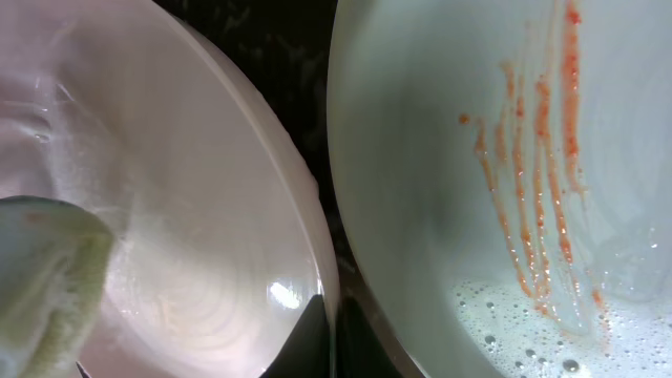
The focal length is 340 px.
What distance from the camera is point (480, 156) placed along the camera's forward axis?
0.091 m

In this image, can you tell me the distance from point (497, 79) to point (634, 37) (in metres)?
0.027

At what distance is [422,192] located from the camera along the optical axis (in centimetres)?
10.1

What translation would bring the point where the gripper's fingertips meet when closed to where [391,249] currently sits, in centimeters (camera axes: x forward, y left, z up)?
(1.6, -1.9, 1.5)

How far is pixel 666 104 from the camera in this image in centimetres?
7.2

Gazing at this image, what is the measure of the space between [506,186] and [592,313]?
3.9 cm

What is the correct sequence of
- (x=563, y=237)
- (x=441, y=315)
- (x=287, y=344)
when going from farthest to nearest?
1. (x=441, y=315)
2. (x=563, y=237)
3. (x=287, y=344)

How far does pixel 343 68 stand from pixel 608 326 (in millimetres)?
99

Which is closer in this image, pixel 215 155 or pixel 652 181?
pixel 652 181

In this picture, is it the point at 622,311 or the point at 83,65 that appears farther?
the point at 83,65

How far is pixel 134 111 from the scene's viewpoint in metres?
0.115

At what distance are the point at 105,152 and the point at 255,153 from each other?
64 millimetres

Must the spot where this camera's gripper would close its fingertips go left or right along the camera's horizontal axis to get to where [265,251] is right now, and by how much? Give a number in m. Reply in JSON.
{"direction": "left", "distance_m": 0.021}

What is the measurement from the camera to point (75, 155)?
13.0 cm

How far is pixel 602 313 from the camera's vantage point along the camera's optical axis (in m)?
0.086

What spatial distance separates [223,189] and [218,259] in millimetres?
26

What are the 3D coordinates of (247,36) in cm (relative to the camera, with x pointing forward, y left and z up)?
(11.7, 3.0, 5.3)

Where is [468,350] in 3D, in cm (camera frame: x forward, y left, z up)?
(10.6, -4.3, -5.1)

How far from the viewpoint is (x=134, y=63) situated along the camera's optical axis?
0.111 m

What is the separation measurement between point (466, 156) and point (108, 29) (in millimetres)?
119

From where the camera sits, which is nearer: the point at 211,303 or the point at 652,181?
the point at 652,181

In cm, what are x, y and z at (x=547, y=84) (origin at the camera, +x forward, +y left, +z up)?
(8.0, -5.1, 2.5)

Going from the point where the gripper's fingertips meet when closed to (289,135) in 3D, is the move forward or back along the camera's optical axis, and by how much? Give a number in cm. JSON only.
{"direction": "forward", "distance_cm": 2.4}

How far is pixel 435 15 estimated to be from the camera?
8.8 centimetres

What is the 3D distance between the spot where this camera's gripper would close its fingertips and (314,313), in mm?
17

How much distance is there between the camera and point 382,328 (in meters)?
0.117

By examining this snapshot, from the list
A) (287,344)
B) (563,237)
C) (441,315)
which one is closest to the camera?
(287,344)
